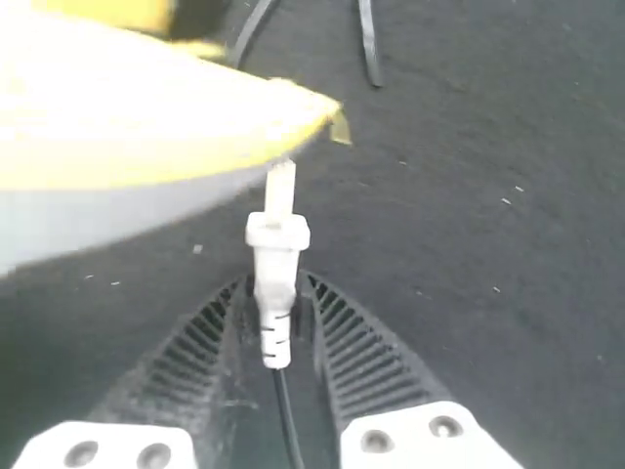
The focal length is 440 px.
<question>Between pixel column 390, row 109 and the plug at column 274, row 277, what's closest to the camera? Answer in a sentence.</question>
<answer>For pixel column 390, row 109 versus the plug at column 274, row 277, closer to the camera is the plug at column 274, row 277.</answer>
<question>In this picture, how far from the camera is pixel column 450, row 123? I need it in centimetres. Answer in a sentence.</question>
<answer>The estimated depth of pixel column 450, row 123 from the camera is 22.4 cm.</answer>
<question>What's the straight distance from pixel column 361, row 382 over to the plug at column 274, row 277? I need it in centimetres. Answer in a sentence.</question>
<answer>The distance separating pixel column 361, row 382 and the plug at column 274, row 277 is roughly 4.1 cm.</answer>
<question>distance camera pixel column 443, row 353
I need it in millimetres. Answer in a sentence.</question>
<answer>The camera sees pixel column 443, row 353 at a depth of 196 mm.</answer>
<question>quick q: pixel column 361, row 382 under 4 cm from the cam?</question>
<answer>Nope.</answer>
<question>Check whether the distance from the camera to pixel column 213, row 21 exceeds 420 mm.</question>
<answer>Nope.</answer>
